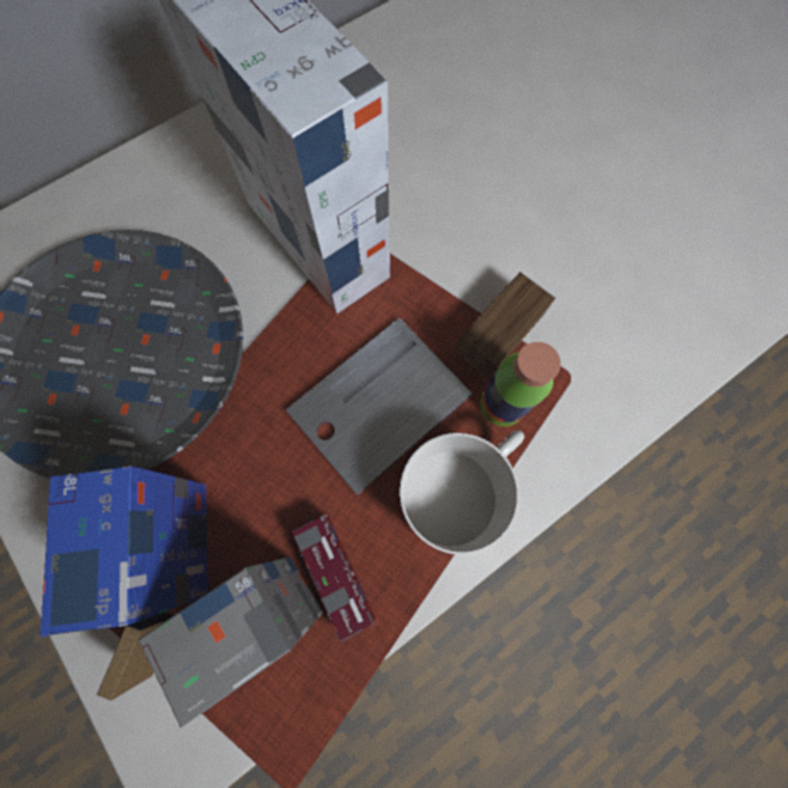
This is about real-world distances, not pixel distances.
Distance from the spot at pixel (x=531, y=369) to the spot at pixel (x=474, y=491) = 0.140 m
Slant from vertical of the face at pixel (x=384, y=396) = 90 deg
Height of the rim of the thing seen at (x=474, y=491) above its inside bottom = 0.070 m
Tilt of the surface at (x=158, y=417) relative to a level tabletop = 0 deg
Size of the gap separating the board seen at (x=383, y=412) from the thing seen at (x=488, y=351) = 0.019 m
